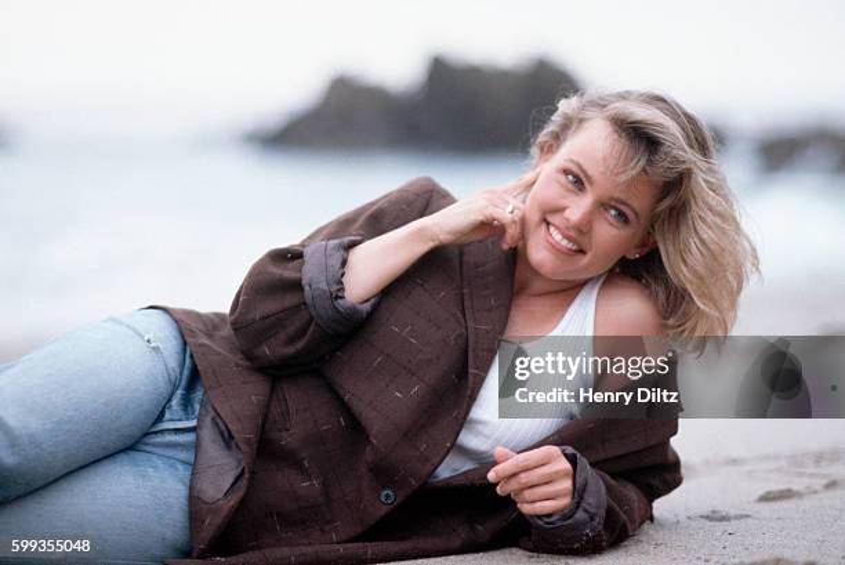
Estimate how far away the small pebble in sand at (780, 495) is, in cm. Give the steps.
Endpoints: (756, 499), (804, 493)
Actual span ≈ 5.7 cm
Span in pixels = sqrt((804 - 756)^2 + (499 - 493)^2) = 48 px
Focal length ≈ 1850 px
Distance = focal length * actual span / span in pixels = 1850 * 5.7 / 48 = 219.7 cm
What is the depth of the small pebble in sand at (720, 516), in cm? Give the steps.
Endpoints: (698, 514), (748, 518)
Actual span ≈ 5.7 cm
Span in pixels = sqrt((748 - 698)^2 + (518 - 514)^2) = 50 px
Distance = focal length * actual span / span in pixels = 1850 * 5.7 / 50 = 210.9 cm
